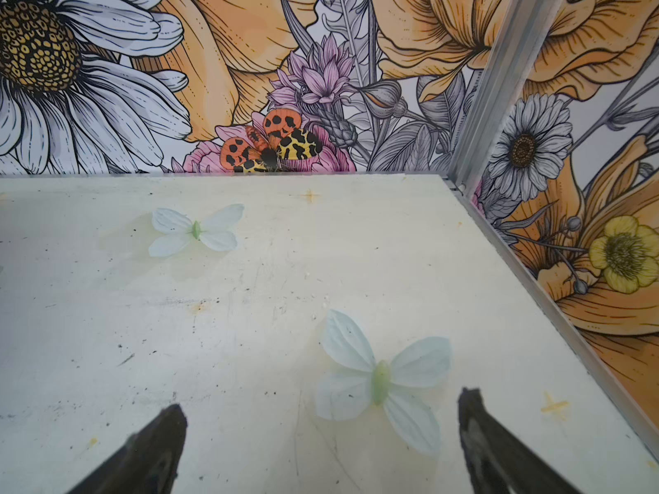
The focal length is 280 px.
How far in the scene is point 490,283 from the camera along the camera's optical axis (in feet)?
0.902

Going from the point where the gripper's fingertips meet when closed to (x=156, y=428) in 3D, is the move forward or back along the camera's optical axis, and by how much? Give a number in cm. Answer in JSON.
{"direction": "back", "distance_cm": 1.7}

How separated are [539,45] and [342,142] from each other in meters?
0.249

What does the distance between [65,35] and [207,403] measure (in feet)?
1.316

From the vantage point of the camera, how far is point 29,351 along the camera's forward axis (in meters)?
0.198

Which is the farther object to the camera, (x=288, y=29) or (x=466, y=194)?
(x=466, y=194)

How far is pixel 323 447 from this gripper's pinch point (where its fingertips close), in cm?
9.8

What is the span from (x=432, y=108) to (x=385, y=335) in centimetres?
33.1

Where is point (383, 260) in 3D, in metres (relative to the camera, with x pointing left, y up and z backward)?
(-0.055, -0.014, -0.288)

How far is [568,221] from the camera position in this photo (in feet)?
1.001

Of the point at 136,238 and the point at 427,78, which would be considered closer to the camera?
the point at 136,238

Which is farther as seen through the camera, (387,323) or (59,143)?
(59,143)

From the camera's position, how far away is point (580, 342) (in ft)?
0.775

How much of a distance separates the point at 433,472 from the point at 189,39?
1.465 feet

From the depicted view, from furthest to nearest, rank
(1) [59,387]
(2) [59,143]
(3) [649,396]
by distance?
(2) [59,143]
(3) [649,396]
(1) [59,387]

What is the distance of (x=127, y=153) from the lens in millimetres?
395

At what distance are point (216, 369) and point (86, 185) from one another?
12.51 inches

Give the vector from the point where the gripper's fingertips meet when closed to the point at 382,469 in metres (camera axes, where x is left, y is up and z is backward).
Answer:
(-0.035, -0.071, -0.070)

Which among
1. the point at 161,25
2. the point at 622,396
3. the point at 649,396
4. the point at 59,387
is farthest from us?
the point at 161,25

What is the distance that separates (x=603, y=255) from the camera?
0.891ft

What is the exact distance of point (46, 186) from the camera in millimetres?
347

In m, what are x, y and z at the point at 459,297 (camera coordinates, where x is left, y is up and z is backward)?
(-0.121, -0.045, -0.260)

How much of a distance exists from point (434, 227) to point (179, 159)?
369 millimetres

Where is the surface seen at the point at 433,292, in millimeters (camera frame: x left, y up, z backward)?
(-98, -41, -262)

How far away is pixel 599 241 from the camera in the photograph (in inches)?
10.84

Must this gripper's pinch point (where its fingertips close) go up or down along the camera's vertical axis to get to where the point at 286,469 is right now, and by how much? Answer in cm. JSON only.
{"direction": "down", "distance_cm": 6.9}

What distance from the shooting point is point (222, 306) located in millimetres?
237
